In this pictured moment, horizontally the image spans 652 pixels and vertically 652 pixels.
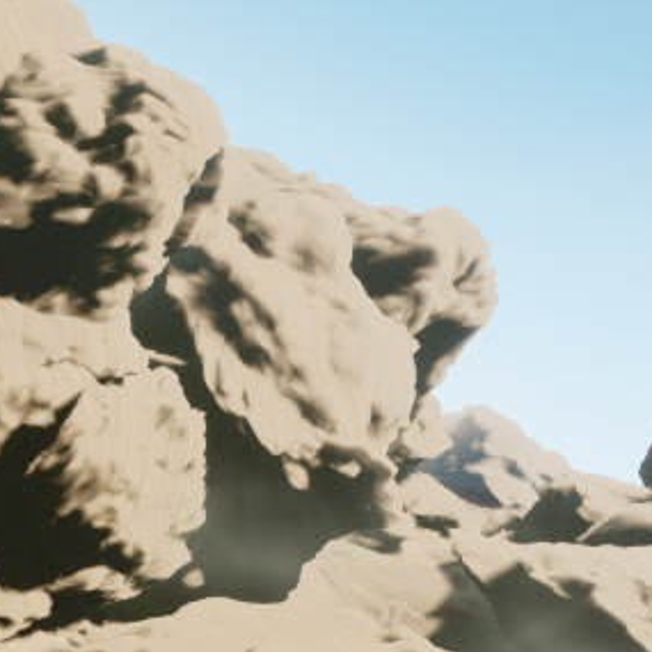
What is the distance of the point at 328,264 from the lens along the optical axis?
271 ft

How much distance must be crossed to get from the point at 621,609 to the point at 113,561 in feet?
133

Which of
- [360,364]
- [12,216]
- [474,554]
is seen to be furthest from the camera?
[360,364]

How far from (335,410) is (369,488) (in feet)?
26.2

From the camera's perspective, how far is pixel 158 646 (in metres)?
36.1

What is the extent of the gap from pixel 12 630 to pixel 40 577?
409 cm

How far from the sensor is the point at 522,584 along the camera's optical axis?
2506 inches

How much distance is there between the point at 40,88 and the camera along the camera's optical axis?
52.8 meters

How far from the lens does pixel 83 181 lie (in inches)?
1959

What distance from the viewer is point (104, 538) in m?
48.8

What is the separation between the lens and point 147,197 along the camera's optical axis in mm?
51140

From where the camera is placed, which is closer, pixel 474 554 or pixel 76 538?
pixel 76 538

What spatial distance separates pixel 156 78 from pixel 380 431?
3856 cm

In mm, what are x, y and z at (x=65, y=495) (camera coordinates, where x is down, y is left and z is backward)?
(10922, 16179, -46077)

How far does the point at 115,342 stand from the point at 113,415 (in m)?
6.13

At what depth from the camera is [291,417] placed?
2628 inches

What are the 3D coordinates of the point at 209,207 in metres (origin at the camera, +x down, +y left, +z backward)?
(-8.42, 8.73, -60.74)

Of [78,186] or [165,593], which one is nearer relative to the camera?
[78,186]

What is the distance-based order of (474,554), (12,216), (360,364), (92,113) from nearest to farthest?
(12,216) → (92,113) → (474,554) → (360,364)

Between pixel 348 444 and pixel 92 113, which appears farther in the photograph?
pixel 348 444

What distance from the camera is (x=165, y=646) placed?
36.0m

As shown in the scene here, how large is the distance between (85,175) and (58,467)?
60.4 ft

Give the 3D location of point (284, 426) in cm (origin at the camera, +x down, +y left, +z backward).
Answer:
(942, 352, -6533)
